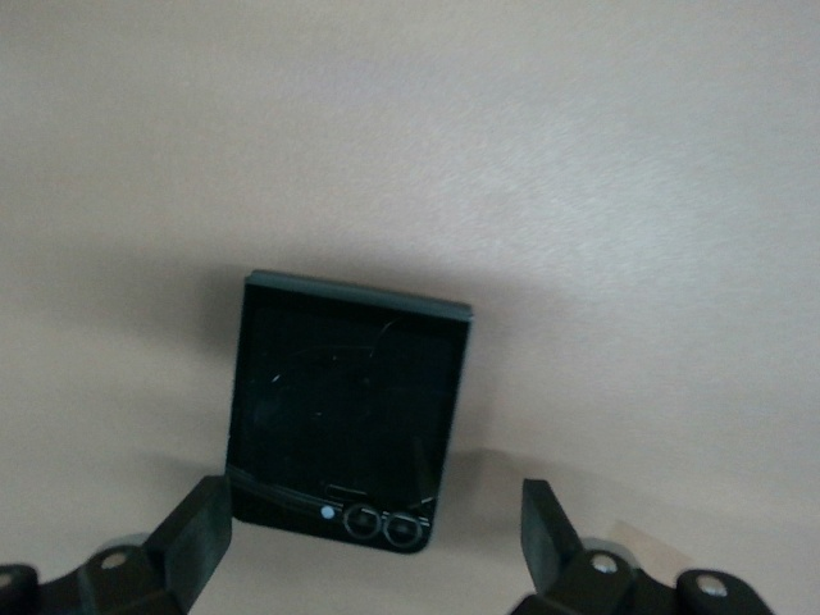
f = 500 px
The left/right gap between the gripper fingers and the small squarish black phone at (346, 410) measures 10 millimeters to the left.
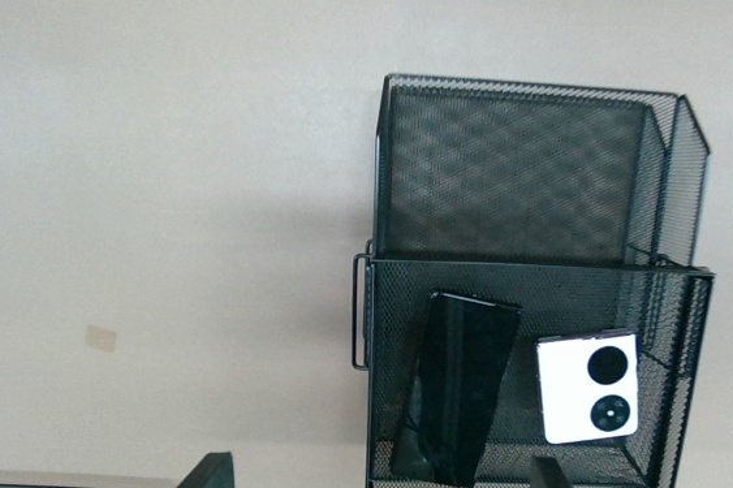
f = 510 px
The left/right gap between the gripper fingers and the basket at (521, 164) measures 112 millimeters to the right.
